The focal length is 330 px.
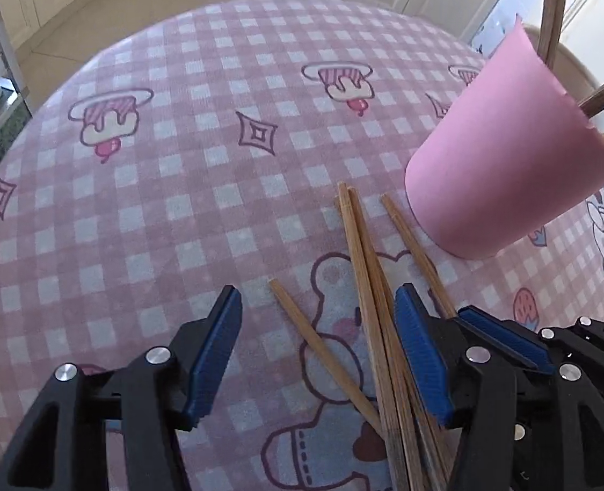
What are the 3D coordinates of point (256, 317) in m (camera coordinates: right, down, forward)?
(-0.019, 0.030, 0.137)

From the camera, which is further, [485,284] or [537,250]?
[537,250]

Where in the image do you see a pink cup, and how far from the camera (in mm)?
[503,166], 113 mm

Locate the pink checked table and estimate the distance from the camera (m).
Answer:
(154, 197), 0.144 m

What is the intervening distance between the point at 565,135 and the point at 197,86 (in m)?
0.188

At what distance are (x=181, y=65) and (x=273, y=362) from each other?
0.178m

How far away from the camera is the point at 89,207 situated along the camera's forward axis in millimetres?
135

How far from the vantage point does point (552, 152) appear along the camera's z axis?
0.092m

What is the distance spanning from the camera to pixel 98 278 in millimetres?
125

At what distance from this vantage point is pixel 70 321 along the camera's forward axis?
11.5 centimetres

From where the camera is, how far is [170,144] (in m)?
0.156

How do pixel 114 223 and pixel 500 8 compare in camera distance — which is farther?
pixel 500 8

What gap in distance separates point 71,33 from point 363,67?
1597mm

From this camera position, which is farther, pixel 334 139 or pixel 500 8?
pixel 500 8

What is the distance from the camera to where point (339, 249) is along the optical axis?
0.157 m

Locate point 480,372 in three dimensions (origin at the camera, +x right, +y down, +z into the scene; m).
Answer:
(0.043, 0.033, 0.069)

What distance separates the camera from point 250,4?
21.8cm

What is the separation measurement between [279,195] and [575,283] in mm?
227

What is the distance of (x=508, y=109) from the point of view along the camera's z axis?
0.100 meters
